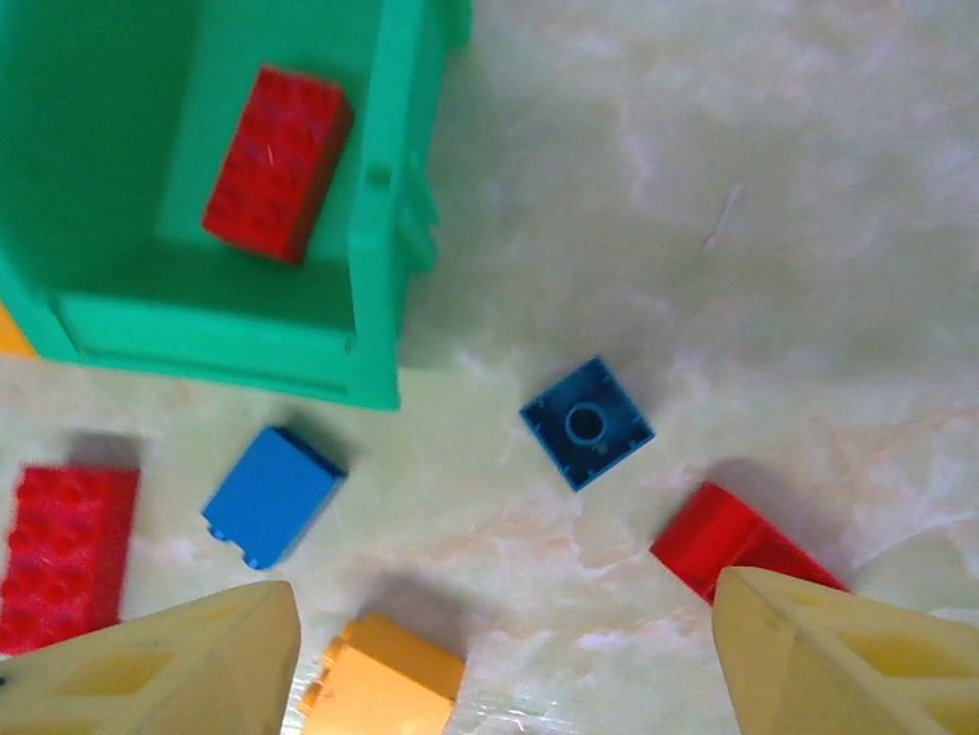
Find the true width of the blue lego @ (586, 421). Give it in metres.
About 0.031 m.
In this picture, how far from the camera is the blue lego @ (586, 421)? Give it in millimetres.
About 195 mm.
